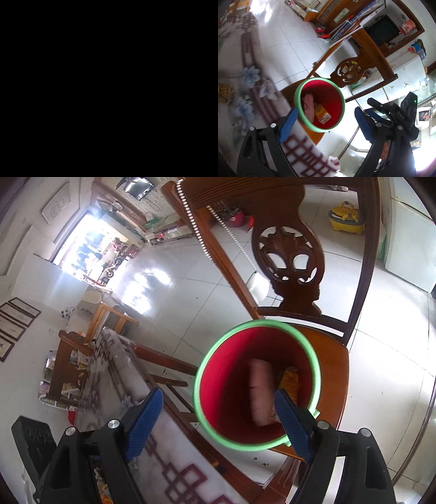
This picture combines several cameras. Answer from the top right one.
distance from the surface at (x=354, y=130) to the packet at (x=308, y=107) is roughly 48.8in
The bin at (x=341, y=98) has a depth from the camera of 16.7in.
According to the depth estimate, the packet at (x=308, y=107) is 17.3in from the camera.
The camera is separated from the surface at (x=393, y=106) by 4.7in.
